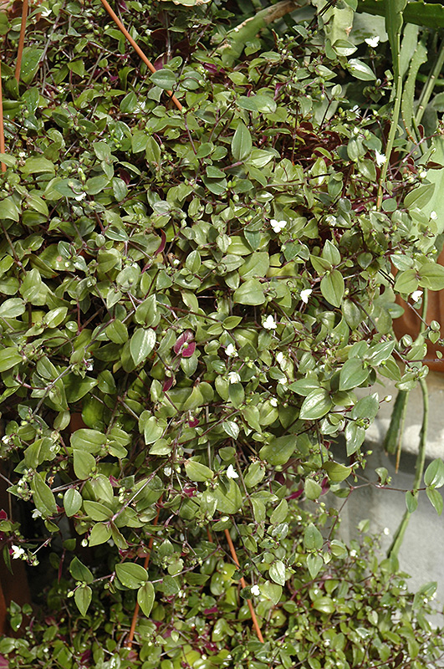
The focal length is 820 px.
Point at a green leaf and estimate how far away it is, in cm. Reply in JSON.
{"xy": [43, 496], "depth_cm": 60.7}
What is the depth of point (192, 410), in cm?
62.4
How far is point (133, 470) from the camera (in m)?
0.662
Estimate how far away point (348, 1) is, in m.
0.677
